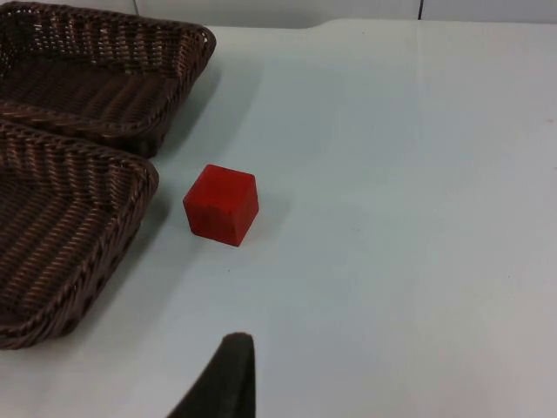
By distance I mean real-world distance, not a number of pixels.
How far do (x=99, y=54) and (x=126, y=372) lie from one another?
41.0cm

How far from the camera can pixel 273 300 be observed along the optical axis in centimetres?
44.9

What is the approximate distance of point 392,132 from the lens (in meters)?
0.576

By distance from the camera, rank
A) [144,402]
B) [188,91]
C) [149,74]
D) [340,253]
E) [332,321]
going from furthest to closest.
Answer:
1. [149,74]
2. [188,91]
3. [340,253]
4. [332,321]
5. [144,402]

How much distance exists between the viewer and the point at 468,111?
592mm

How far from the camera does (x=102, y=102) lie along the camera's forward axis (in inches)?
23.96

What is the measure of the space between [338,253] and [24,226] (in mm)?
292

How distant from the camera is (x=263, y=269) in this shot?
47.0 cm

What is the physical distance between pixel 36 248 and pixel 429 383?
0.353 m

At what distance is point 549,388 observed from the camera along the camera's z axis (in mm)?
390

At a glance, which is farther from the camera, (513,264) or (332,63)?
(332,63)

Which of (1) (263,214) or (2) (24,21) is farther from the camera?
(2) (24,21)

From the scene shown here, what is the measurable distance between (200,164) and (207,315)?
184mm

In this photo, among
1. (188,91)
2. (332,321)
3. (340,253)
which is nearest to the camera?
(332,321)

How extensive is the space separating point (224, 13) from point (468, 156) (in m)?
0.401

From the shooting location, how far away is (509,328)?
1.385 ft

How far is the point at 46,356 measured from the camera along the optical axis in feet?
1.401

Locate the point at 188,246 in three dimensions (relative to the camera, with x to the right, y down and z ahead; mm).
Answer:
(-82, 20, 491)

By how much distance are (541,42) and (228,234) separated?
0.483 meters

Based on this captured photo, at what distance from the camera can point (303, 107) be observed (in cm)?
61.2

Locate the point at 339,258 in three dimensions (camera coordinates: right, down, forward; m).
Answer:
(0.056, 0.030, 0.474)

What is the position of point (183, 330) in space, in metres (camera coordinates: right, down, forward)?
(-0.077, 0.087, 0.435)

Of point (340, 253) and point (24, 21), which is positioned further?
point (24, 21)
